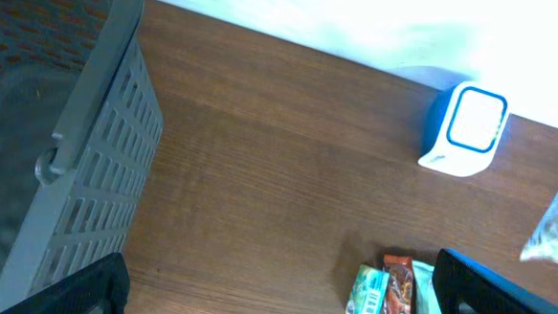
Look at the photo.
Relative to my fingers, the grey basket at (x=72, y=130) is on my left.
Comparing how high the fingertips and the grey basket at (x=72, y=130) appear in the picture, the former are lower.
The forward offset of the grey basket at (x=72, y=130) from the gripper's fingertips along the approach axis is 0.091 m.
